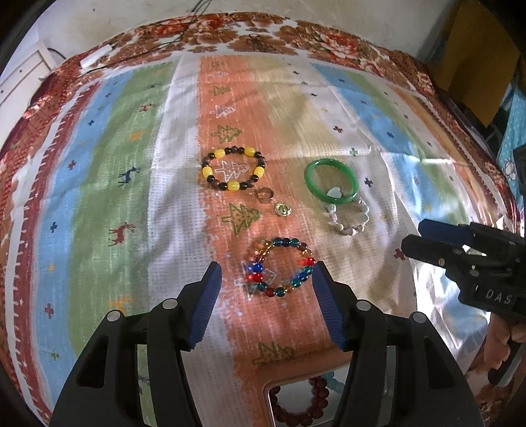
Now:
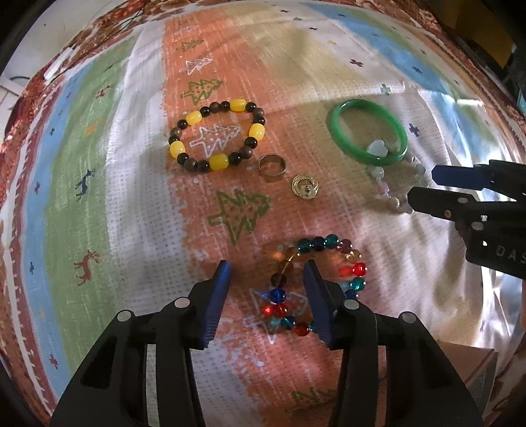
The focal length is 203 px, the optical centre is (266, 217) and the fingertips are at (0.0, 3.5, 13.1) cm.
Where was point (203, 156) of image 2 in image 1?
[223, 180]
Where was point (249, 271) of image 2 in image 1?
[243, 250]
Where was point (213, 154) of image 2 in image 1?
[230, 180]
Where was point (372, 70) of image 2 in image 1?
[348, 136]
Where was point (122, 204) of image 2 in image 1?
[161, 197]
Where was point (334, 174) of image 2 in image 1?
[302, 205]
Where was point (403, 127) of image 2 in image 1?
[359, 180]
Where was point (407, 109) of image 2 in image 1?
[367, 167]
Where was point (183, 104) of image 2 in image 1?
[212, 141]
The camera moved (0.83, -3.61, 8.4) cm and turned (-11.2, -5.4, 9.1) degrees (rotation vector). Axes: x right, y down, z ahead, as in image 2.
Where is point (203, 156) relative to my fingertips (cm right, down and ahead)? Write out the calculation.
Same point in image 1: (223, 180)
Lens distortion: too large to triangulate
Depth by eye ≈ 14.3 cm
Right of the camera ≈ -4.7 cm
Down from the camera ≈ -4.6 cm
Offset = (right, down, depth) − fingertips = (-4.7, -4.6, 14.3) − (0.0, 3.5, 13.1) = (-4.7, -8.1, 1.2) cm
Between the fingers? no
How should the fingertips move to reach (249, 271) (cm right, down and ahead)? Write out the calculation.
Same point in image 1: (243, 250)
Lens distortion: small
Without the rotation = (243, 250) rotated by (11.2, 5.4, -9.1) degrees = (265, 212)
Shift in y = 212 − 271 = -59 px
Pixels from centre = 212 − 217 = -5 px
Depth = (focal length × move down − pixels from centre × move ahead) ÷ shift = (203 × (-3.61) − (-5) × 8.4) ÷ (-59) = (-732.83 − (-42)) ÷ (-59) = -690.83 ÷ (-59) = 11.7 cm
Right of the camera = (x − centre x) × depth ÷ focal length = (249 − 266) × 11.7 ÷ 203 = -1.0 cm
Down from the camera = (y − centre y) × depth ÷ focal length = (271 − 217) × 11.7 ÷ 203 = 3.1 cm
Offset = (right, down, depth) − fingertips = (-1.0, 3.1, 11.7) − (0.0, 3.5, 13.1) = (-1.0, -0.4, -1.4) cm
Between the fingers? yes
